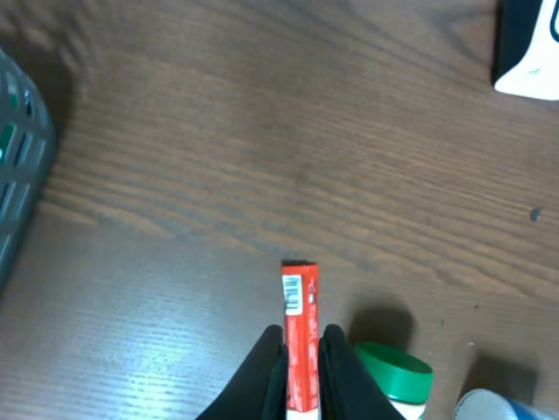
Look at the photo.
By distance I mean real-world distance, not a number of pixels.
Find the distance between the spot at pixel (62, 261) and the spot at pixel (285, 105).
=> 0.224 m
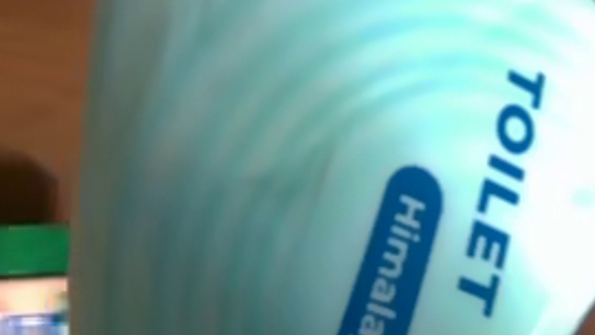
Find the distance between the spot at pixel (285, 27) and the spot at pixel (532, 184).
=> 0.026 m
